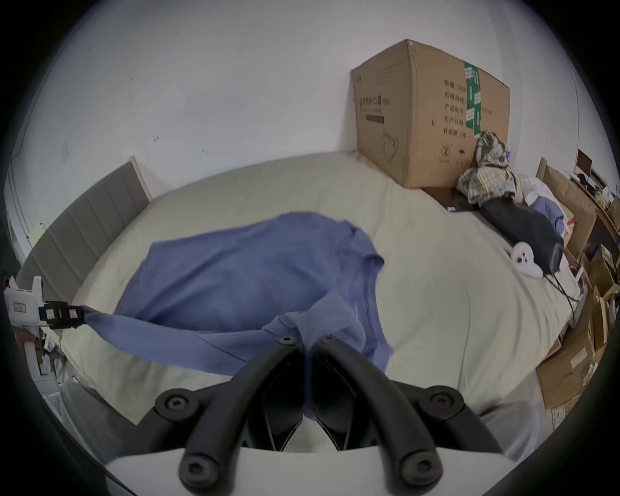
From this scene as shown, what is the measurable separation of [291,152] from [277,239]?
32.43 inches

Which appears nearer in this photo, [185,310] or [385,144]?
[185,310]

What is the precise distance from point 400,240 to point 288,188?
41.7cm

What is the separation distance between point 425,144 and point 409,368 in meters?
0.595

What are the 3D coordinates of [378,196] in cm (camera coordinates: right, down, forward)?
(20.5, -15.6, 50.9)

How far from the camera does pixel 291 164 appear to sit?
0.847 meters

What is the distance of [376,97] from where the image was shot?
55.2cm

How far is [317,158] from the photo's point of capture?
0.889 metres

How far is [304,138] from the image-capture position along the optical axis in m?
0.943

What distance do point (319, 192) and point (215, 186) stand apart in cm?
56.6

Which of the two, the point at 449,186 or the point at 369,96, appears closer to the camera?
the point at 449,186

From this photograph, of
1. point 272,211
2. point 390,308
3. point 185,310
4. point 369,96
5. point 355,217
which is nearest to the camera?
point 390,308

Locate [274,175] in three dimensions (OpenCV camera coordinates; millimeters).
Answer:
(-154, -317, 748)

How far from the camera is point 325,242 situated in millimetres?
353

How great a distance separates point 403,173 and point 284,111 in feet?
2.417

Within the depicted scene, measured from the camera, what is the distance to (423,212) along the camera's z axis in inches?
16.80

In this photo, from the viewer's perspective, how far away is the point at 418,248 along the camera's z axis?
335 millimetres

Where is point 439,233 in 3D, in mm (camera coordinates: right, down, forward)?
(302, -36, 360)

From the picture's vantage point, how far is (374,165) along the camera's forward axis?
0.733 metres

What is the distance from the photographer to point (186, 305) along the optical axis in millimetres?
286

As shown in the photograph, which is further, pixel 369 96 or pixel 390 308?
pixel 369 96

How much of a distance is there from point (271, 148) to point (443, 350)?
1.144 metres

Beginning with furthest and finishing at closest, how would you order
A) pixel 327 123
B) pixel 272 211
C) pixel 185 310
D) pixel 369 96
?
pixel 327 123 > pixel 369 96 > pixel 272 211 > pixel 185 310
